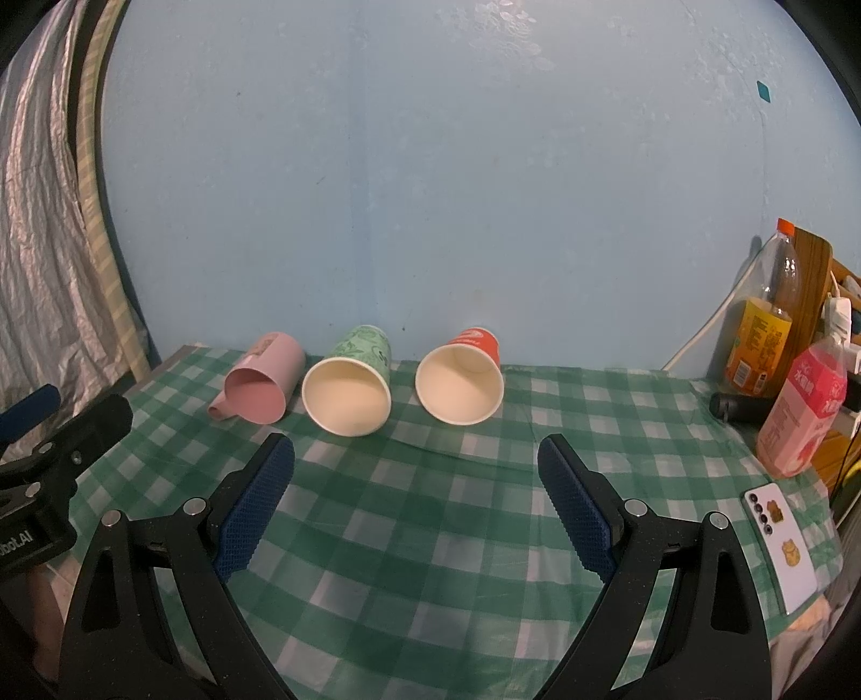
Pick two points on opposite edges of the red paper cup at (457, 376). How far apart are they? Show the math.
True size ≈ 9.0 cm
Edges: (453, 338), (464, 425)
Apparent size = √((464 - 453)² + (425 - 338)²) = 88 px
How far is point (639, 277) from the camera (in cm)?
33.8
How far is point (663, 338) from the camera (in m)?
0.367
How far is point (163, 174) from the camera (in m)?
0.359
